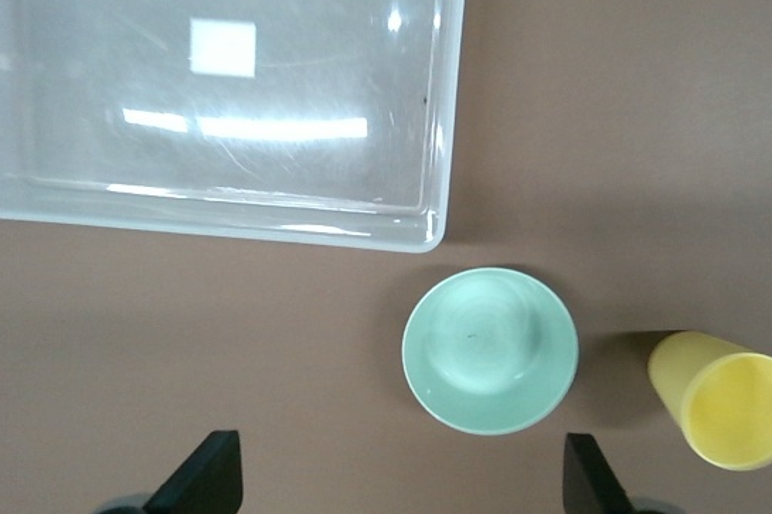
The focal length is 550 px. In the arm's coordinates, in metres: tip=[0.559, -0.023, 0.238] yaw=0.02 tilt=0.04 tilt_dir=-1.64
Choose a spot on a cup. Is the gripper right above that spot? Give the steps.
Cup: at (735, 401)
Where the gripper would land: (423, 304)
Gap right in the picture ≈ 0.228 m
Gap up in the picture ≈ -0.076 m
Picture right, in the arm's axes = (cos(yaw), sin(yaw)) = (cos(0.02), sin(0.02)) = (1.000, 0.020)
Picture up, in the arm's axes = (-sin(yaw), cos(yaw)) = (-0.020, 1.000)
Move = gap right × picture right + gap up × picture up = 0.228 × (1.000, 0.020) + (-0.076) × (-0.020, 1.000) = (0.230, -0.071) m
Goal = tip + move = (0.559, -0.023) + (0.230, -0.071) = (0.789, -0.094) m
Length of the move = √(0.230² + (-0.071)²) = 0.241 m
Lined up (within 0.02 m)? 0.241 ≥ 0.02, so no
